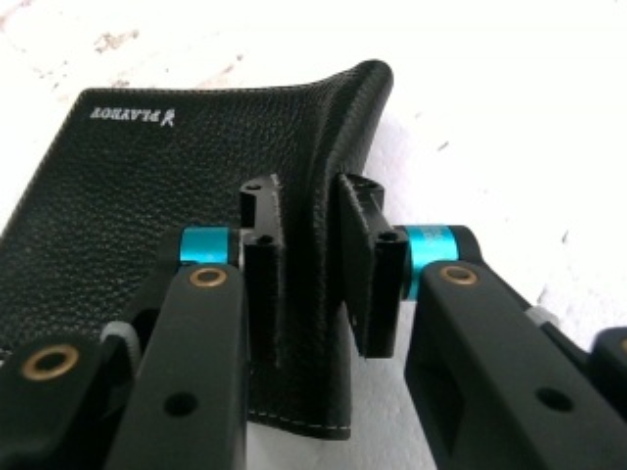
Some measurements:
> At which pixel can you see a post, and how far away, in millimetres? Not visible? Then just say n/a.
n/a
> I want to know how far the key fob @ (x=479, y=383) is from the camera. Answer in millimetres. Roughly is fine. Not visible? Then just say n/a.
n/a
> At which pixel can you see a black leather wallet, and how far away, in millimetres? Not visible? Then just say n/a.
(x=155, y=196), 119 mm
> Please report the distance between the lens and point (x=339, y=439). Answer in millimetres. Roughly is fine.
90
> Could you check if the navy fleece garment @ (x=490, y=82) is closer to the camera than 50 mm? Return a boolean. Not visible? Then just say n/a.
n/a
